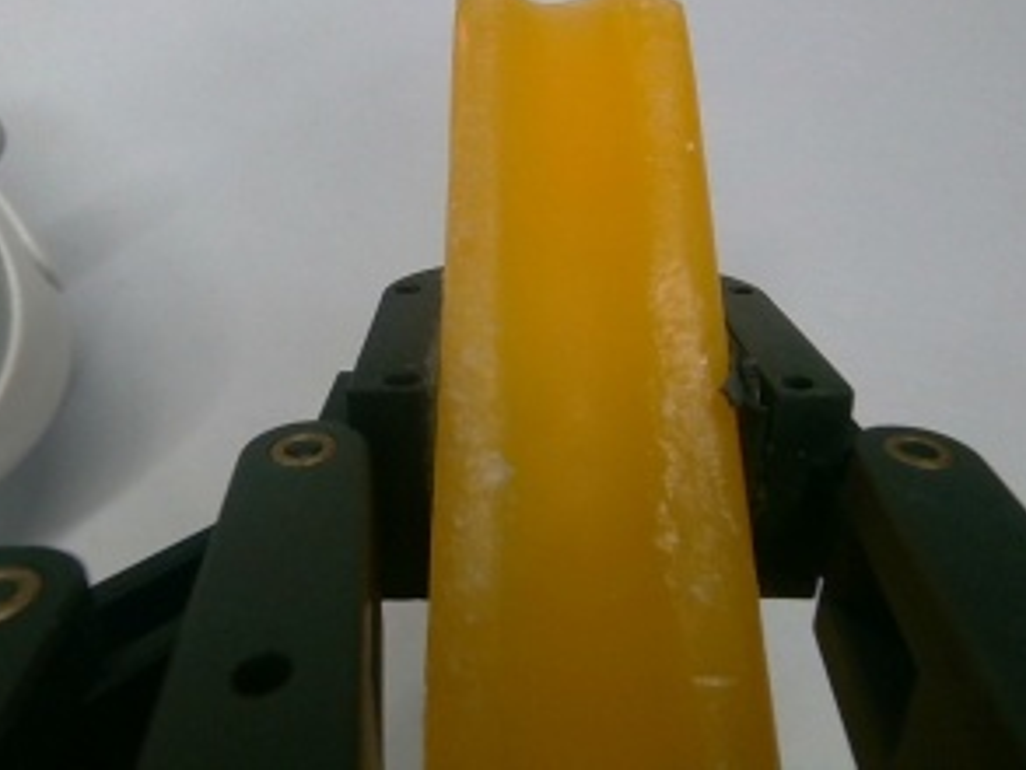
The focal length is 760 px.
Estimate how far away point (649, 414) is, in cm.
8.0
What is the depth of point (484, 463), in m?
0.078
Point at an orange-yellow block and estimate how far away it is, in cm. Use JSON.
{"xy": [597, 659], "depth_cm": 7.0}
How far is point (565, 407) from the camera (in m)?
0.080
